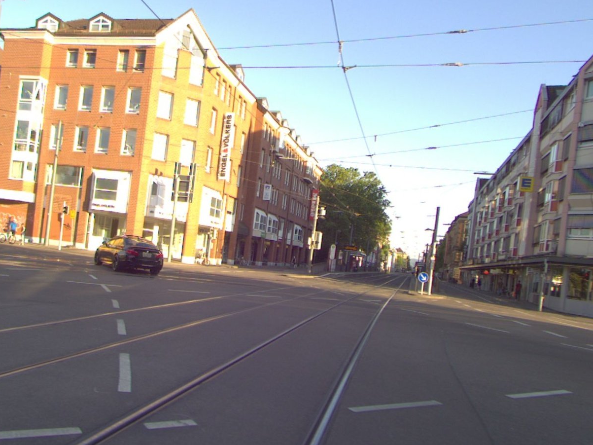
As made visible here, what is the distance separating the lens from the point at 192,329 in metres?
8.38

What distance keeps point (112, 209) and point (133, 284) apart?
2482 cm

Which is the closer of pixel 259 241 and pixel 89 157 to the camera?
pixel 89 157

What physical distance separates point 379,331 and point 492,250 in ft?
200

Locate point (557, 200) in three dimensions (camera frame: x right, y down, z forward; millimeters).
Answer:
(19972, -1537, 40475)

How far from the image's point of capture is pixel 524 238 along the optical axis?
4807 centimetres

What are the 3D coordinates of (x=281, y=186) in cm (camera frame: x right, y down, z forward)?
(-222, -454, 6488)

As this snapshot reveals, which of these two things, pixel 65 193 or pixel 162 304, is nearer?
pixel 162 304

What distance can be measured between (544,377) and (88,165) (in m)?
37.3

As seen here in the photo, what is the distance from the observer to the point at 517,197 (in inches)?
2157

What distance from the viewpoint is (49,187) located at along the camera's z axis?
38.8m

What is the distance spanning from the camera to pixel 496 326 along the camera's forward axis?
654 inches

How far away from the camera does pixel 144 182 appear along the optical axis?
37819 millimetres

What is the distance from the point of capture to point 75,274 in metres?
15.2

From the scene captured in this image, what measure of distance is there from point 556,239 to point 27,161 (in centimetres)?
4249

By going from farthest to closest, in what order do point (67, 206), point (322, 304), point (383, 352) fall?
point (67, 206) → point (322, 304) → point (383, 352)

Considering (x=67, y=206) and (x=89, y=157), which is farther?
(x=89, y=157)

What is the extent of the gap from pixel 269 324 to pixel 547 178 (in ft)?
126

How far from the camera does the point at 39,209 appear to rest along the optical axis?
3878cm

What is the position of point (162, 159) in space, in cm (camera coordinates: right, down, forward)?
(-1320, -597, 4717)

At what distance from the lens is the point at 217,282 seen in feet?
65.6

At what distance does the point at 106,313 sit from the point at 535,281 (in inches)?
1763

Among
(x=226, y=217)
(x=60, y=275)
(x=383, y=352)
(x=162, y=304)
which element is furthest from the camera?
(x=226, y=217)
